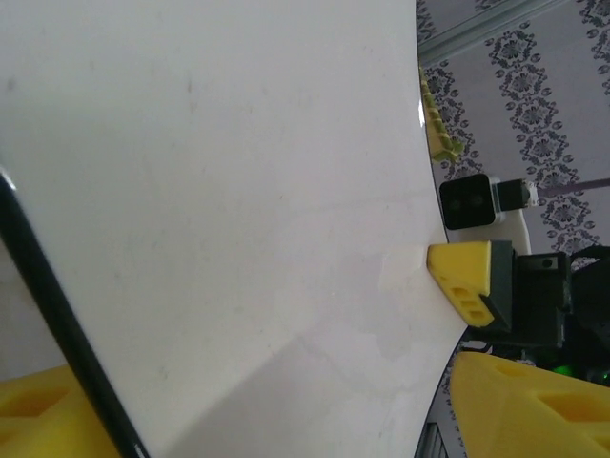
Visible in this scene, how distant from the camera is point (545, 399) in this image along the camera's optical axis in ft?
0.23

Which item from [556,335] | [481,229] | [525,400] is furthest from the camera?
[481,229]

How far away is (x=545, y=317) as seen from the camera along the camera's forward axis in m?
0.23

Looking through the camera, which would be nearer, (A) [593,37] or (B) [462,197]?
(B) [462,197]

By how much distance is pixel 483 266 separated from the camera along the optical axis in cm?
21.7

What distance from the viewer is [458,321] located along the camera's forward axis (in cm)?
25.3

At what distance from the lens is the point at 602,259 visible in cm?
29.1

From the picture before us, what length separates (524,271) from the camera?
25.4 centimetres

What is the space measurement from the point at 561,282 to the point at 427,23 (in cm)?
52.8

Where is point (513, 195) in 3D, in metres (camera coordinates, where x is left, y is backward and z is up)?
(-0.160, -0.278, 0.028)

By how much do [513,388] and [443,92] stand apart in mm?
733

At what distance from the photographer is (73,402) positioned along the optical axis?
0.07 meters

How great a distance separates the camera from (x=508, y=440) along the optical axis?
0.07 metres

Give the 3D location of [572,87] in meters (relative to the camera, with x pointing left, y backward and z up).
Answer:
(-0.451, -0.611, 0.239)

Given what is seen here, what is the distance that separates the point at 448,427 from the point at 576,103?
66.8 cm

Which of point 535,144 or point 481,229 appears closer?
point 481,229

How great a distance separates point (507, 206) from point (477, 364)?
232 millimetres

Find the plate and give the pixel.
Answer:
(239,191)
